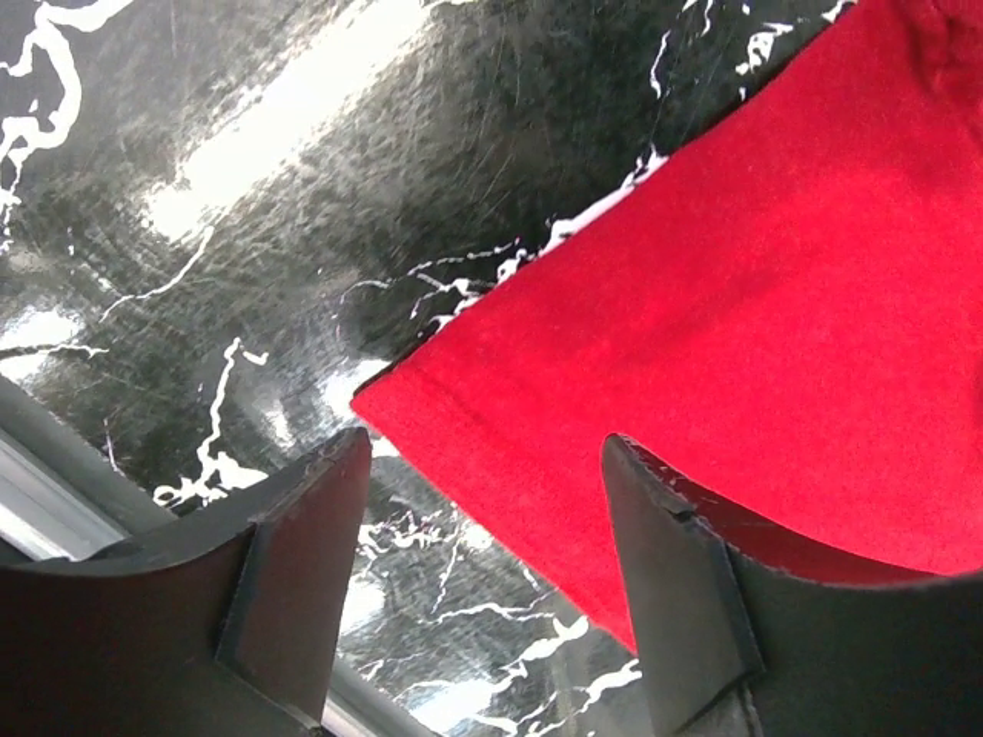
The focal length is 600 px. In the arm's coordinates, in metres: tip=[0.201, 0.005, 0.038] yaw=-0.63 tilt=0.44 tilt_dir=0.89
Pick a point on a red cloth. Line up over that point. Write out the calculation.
Red cloth: at (765, 318)
Where the gripper would land: (485, 397)
Gap right in the picture ~ 0.078 m
Gap up in the picture ~ 0.025 m
Picture right, in the arm's axes = (cos(yaw), sin(yaw)) = (cos(-0.63), sin(-0.63)) = (0.808, -0.589)
Picture up, in the arm's axes = (-sin(yaw), cos(yaw)) = (0.589, 0.808)
Move = gap right * picture right + gap up * picture up = 0.078 * (0.808, -0.589) + 0.025 * (0.589, 0.808) = (0.078, -0.026) m
New position = tip + move = (0.201, 0.005) + (0.078, -0.026) = (0.279, -0.021) m
Distance to move = sqrt(0.078**2 + (-0.026)**2) = 0.082 m
Lined up before the move (within 0.02 m)? 0.082 >= 0.02, so no
